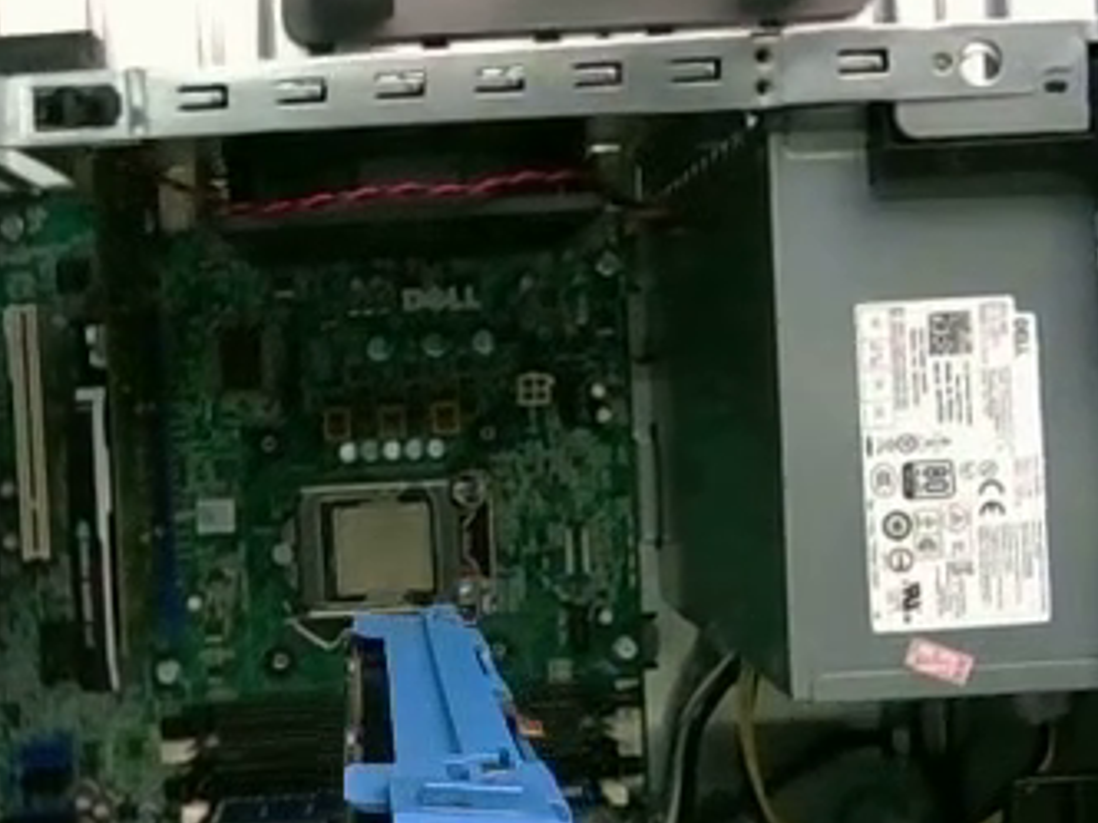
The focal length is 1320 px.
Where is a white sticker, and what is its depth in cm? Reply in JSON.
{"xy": [947, 368], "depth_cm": 30.5}
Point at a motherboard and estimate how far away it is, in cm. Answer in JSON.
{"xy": [206, 444], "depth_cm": 44.9}
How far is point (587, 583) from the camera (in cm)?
44.8
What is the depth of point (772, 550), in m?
0.32
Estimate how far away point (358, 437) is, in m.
0.45
